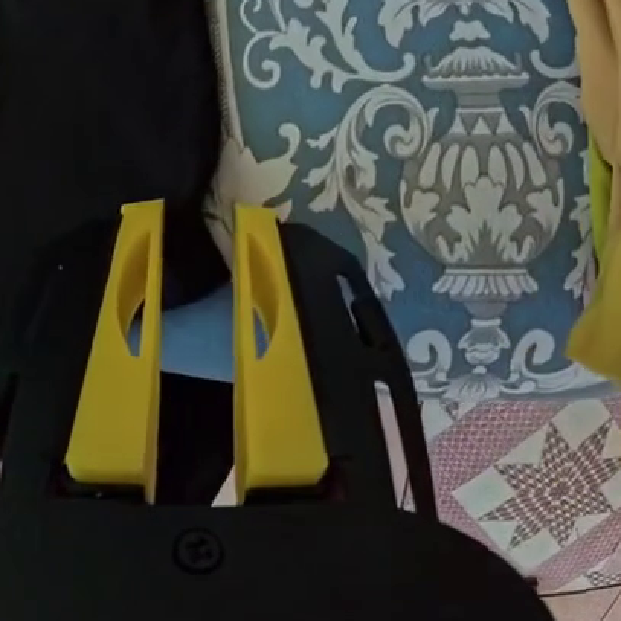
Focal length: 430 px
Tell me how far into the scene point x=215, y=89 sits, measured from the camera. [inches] about 7.1 inches
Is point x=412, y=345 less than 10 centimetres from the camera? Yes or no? no
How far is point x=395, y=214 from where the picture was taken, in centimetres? about 18.1 centimetres
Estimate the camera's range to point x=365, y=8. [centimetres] about 16.2 centimetres
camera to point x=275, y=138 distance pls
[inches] about 7.1 inches
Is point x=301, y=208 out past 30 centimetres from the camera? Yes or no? no
